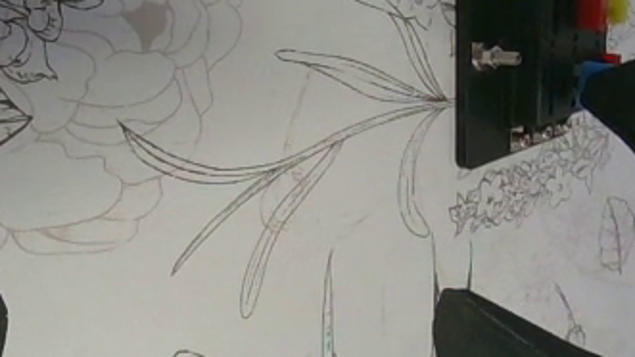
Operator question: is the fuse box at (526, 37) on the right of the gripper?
Yes.

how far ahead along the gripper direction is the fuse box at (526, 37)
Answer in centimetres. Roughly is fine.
Approximately 14cm.

